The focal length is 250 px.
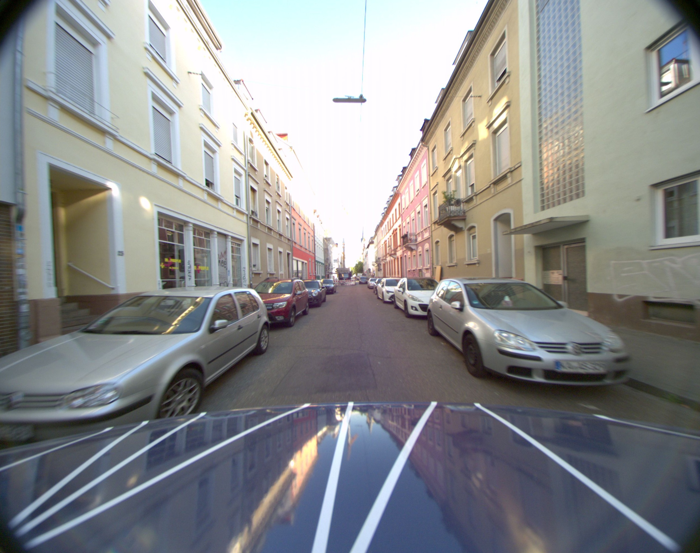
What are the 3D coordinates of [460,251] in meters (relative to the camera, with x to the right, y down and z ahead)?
(6.09, -1.54, 13.75)

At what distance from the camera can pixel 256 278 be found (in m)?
14.9

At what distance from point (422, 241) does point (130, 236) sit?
18.8 metres

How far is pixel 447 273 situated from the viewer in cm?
1586

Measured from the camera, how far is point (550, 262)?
25.8 ft

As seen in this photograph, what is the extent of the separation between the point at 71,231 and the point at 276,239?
12.9 metres

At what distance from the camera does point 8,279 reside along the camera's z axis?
167 inches

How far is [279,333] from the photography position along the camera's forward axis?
25.3 ft

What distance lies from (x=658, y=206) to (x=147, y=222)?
12.2m

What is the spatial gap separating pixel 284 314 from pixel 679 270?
8654 mm

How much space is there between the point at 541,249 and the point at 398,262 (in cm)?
2616

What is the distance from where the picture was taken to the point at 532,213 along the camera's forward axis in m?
8.09

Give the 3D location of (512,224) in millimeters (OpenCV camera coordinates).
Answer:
(6098, -2080, 9303)

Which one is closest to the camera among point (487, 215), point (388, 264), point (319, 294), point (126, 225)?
point (126, 225)

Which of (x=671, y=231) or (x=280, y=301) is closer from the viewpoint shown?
(x=671, y=231)

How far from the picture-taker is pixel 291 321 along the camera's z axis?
797 centimetres

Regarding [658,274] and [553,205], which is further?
[553,205]

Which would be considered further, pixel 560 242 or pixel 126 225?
pixel 560 242

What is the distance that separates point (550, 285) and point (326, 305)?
1063 cm

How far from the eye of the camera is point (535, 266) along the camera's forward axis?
8.08 m

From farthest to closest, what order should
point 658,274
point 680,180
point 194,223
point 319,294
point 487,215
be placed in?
point 319,294
point 487,215
point 194,223
point 658,274
point 680,180

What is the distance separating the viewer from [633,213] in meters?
5.17

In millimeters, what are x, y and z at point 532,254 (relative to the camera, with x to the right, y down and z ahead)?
(6031, -822, 8167)
